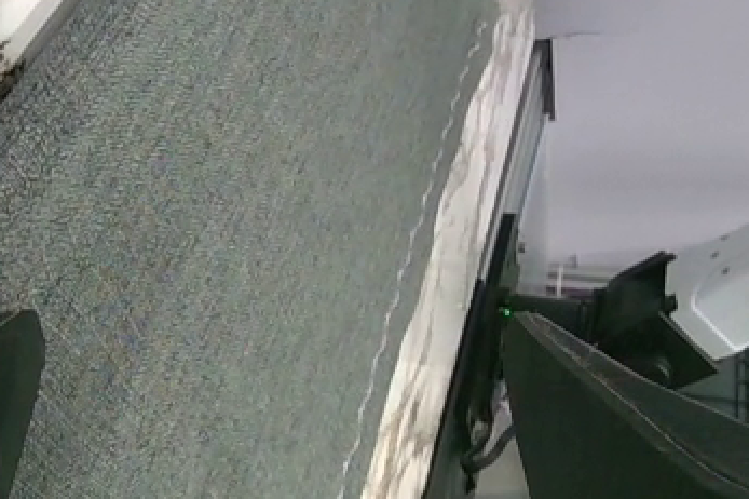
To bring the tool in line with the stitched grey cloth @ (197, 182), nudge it left.
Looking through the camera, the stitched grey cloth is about 0.209m away.
